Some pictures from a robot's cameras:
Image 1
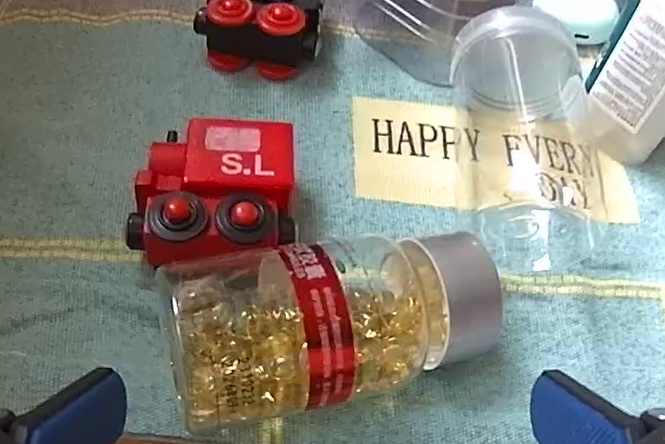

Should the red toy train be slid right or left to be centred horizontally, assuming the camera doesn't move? Right.
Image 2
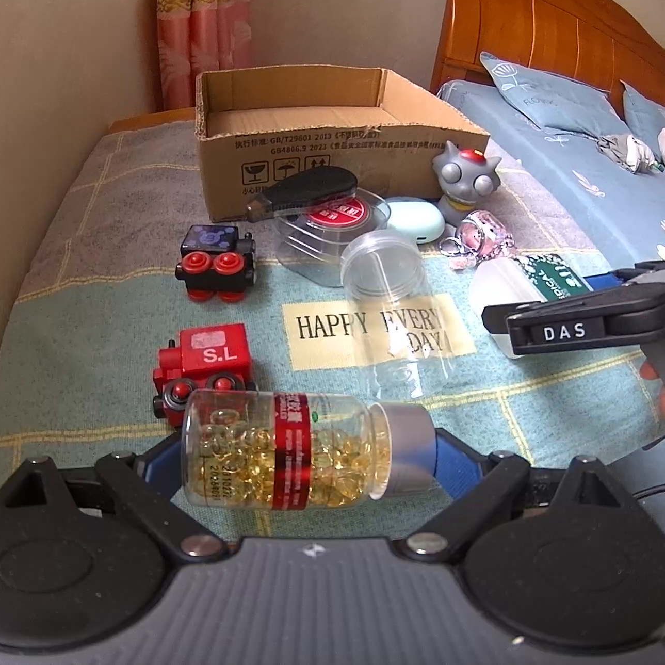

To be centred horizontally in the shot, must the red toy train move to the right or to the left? Right.
